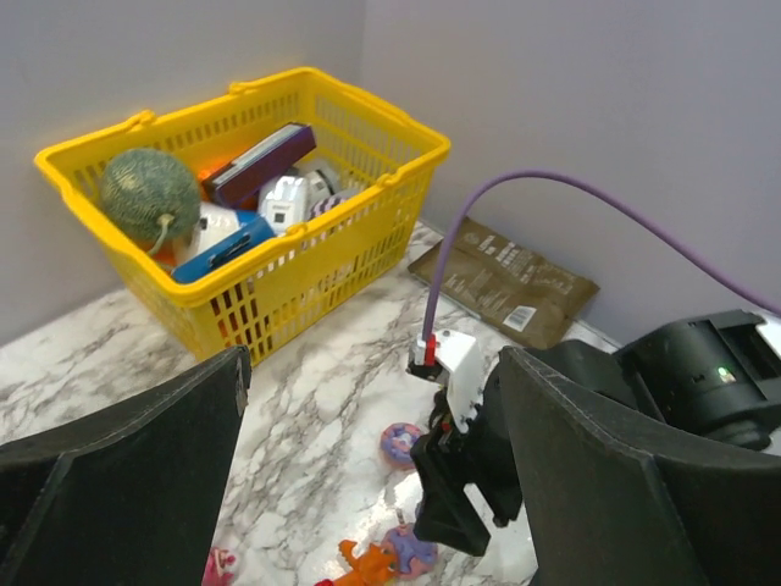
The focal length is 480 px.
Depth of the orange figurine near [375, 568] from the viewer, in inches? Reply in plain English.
Maybe 18.8 inches.
